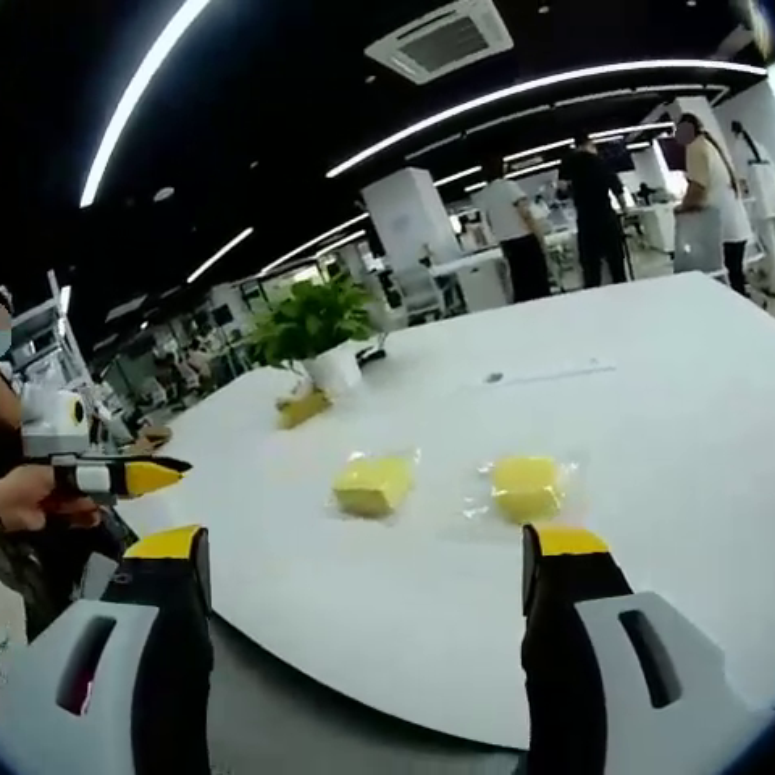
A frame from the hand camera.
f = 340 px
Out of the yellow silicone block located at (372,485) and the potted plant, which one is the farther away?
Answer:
the potted plant
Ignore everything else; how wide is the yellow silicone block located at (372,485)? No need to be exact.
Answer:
10 centimeters
